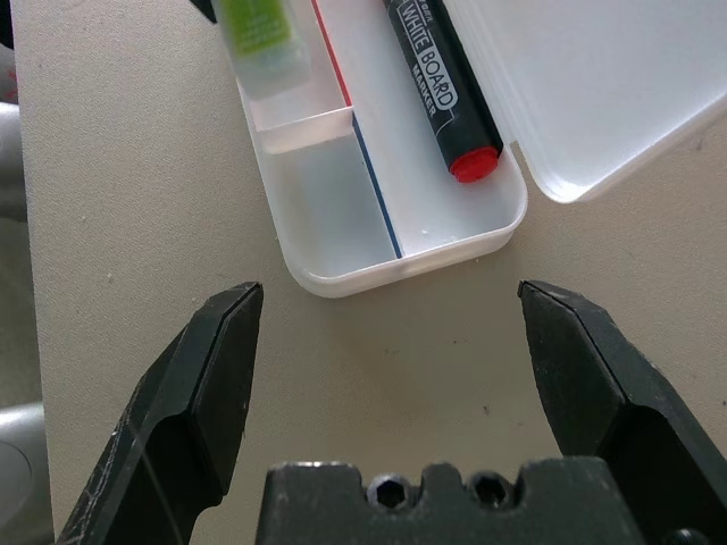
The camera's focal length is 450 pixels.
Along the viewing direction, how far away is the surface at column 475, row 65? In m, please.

0.169 meters

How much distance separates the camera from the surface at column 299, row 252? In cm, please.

16.6 centimeters

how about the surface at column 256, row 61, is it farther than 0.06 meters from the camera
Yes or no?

yes

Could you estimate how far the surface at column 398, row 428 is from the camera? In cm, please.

14.9 centimeters

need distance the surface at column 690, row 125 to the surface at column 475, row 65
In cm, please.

8.6 centimeters

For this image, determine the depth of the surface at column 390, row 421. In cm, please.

15.0 centimeters

